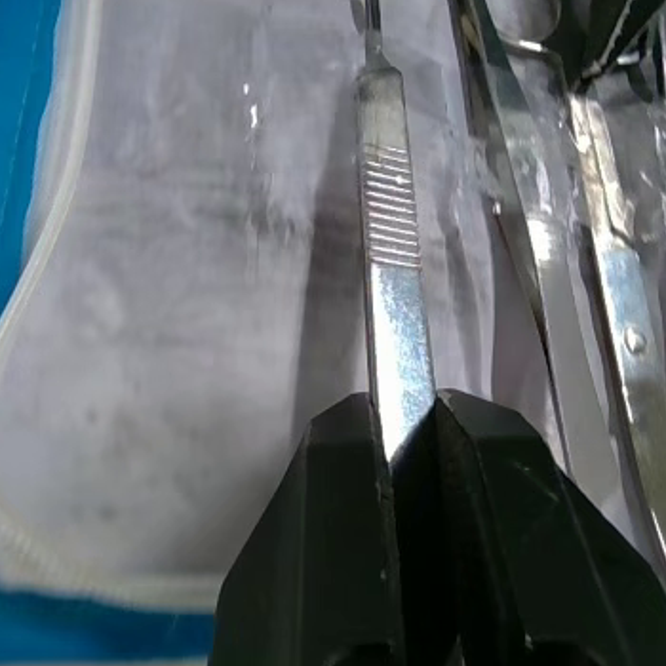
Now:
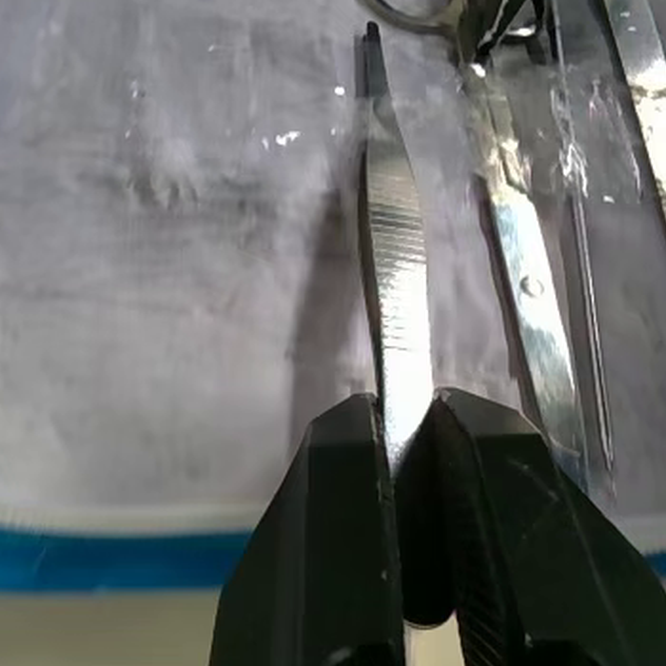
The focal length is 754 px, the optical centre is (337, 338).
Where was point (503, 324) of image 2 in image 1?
[604, 380]
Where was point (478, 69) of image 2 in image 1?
[580, 100]
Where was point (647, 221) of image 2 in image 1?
out of view
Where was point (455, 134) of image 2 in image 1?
[561, 174]
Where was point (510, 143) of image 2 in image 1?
[613, 185]
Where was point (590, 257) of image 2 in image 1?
out of view
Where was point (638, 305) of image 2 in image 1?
out of view
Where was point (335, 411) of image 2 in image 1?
on the gripper
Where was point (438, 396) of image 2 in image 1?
on the gripper
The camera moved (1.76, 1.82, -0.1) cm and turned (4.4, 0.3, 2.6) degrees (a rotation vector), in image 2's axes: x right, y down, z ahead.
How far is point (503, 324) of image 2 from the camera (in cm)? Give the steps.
Same point in image 1: (604, 380)
Lens distortion: small
Without the rotation = (604, 380) rotated by (-4.4, -0.3, -2.6) degrees = (604, 426)
Parallax in y = 426 - 324 = 102 px
Pixels from centre = 426 - 338 = 88 px
Depth = (focal length × move down - pixels from centre × move ahead) / parallax = (754 × 1.82 - 88 × (-0.1)) / 102 = (1372.28 - (-8.8)) / 102 = 1381.08 / 102 = 13.5 cm
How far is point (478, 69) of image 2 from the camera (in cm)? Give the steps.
Same point in image 1: (580, 100)
Lens distortion: small
Without the rotation = (580, 100) rotated by (-4.4, -0.3, -2.6) degrees = (561, 152)
Parallax in x = 561 - 478 = 83 px
Pixels from centre = 561 - 337 = 224 px
Depth = (focal length × move right - pixels from centre × move ahead) / parallax = (754 × 1.76 - 224 × (-0.1)) / 83 = (1327.04 - (-22.4)) / 83 = 1349.44 / 83 = 16.3 cm
